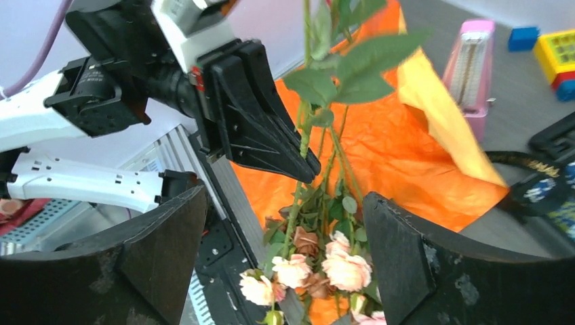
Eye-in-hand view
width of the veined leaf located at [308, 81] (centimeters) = 3
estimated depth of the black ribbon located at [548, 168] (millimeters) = 405
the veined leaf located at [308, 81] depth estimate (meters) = 0.18
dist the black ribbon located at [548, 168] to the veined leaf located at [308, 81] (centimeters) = 42
